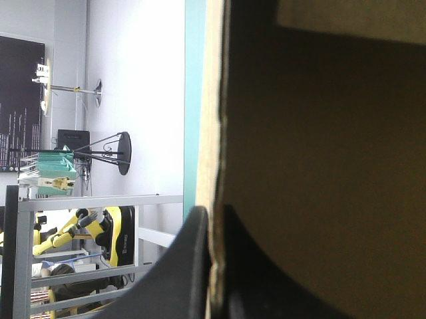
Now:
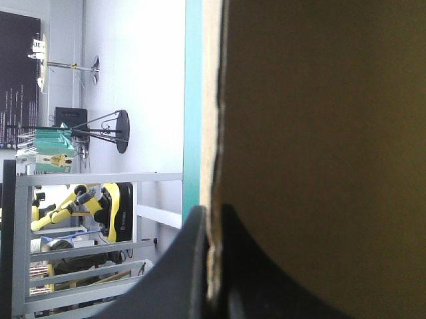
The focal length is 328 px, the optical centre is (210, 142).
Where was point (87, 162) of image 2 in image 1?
[89, 184]
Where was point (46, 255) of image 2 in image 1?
[46, 281]
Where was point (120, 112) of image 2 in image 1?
[122, 134]
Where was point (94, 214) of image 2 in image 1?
[95, 237]
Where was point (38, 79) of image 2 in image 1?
[42, 102]
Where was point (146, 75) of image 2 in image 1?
[148, 98]
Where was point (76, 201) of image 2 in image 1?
[78, 224]
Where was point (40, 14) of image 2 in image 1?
[44, 40]
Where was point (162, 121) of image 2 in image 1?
[163, 143]
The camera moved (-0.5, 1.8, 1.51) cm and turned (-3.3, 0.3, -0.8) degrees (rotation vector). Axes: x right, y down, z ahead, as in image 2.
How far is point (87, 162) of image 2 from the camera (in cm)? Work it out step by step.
In image 1: (89, 184)
Lens distortion: small
Without the rotation = (89, 184) rotated by (3.3, -0.3, 0.8) degrees = (87, 163)
Parallax in y = 163 - 162 = 1 px, too small to triangulate
Depth by eye ~ 423.7 cm
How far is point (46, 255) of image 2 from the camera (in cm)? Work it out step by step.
In image 1: (46, 281)
Lens distortion: small
Without the rotation = (46, 281) rotated by (3.3, -0.3, 0.8) degrees = (46, 257)
Parallax in y = 257 - 255 = 2 px, too small to triangulate
Depth by eye ~ 220.9 cm
